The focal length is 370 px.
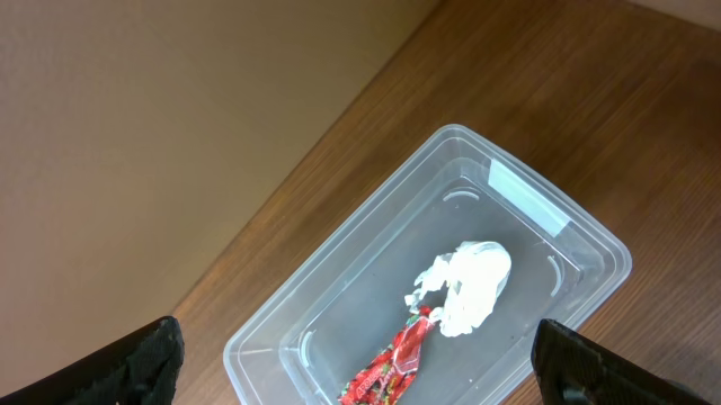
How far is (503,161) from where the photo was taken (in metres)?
0.315

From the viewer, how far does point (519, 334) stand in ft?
1.158

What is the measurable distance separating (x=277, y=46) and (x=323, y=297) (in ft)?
0.909

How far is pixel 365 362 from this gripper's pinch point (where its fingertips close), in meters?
0.333

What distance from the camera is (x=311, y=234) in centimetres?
47.0

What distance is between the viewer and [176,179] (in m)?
0.385

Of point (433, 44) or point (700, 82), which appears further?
point (433, 44)

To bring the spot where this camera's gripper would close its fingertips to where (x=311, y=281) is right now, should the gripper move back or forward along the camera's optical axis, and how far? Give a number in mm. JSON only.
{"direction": "forward", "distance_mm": 275}

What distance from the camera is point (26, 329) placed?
0.368 m

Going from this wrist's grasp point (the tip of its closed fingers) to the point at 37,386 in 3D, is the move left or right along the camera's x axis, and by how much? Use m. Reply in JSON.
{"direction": "left", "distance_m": 0.052}

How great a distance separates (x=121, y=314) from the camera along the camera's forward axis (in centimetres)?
44.7

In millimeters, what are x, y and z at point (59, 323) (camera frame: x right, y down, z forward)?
(-323, 133, 392)

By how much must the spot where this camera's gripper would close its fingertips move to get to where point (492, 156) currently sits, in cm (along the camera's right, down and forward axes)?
(11.9, -7.4, 22.5)

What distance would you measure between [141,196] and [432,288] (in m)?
0.315

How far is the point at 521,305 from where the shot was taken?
359 millimetres

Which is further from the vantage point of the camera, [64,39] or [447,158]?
[447,158]

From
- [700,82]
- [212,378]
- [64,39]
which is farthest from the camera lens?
[212,378]

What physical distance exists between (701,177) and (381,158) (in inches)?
12.66

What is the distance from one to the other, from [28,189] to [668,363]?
554 millimetres

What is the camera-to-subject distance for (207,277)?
507mm

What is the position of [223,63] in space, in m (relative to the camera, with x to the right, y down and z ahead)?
(-0.125, -0.129, 0.341)

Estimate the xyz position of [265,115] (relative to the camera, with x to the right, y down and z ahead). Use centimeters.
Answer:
(-10.4, -9.8, 41.4)

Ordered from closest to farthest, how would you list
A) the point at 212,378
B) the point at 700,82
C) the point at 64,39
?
the point at 64,39 < the point at 700,82 < the point at 212,378

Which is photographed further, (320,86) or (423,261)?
(320,86)

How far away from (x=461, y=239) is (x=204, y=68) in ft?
1.011

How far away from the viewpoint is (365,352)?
15.71 inches

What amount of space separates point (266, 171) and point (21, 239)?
246 mm
